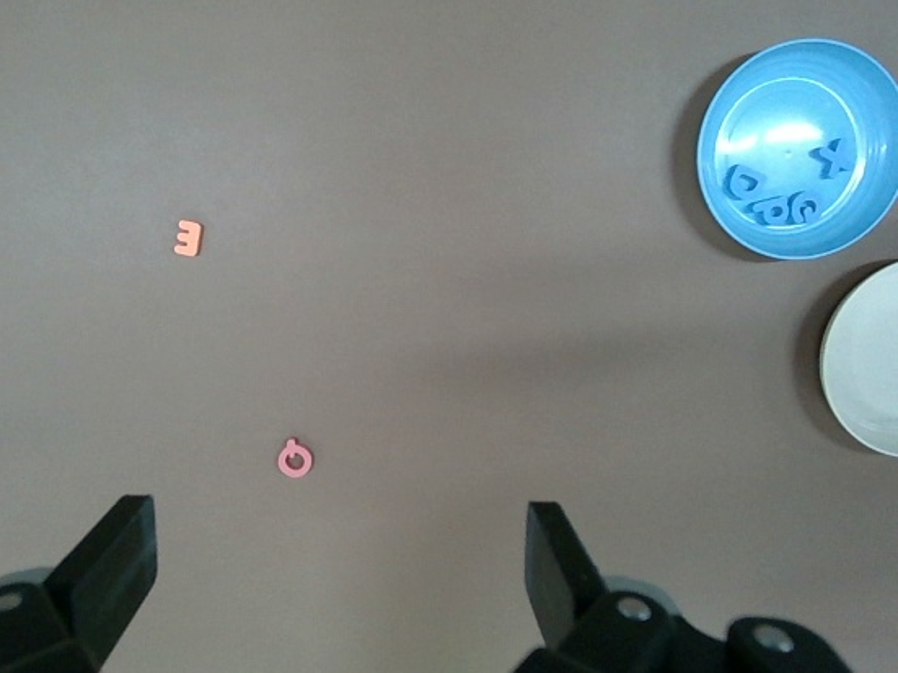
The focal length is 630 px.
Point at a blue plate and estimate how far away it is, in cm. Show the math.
Position in the image: (797, 137)
Edges: (797, 41), (797, 258)
Apparent size = 258 - 41 = 217 px
Actual size: about 19.6 cm
Distance from the camera = focal length * actual size / apparent size = 630 * 19.6 / 217 = 56.9 cm
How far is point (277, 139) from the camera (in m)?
0.59
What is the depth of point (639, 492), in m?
0.64
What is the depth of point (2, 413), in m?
0.61
